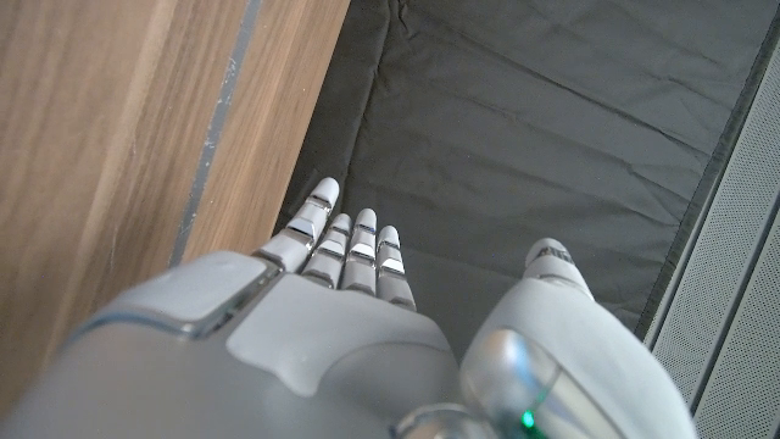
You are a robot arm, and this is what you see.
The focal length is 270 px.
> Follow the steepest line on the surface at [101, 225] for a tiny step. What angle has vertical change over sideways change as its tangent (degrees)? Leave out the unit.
0
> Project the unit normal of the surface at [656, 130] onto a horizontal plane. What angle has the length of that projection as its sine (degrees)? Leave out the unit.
88
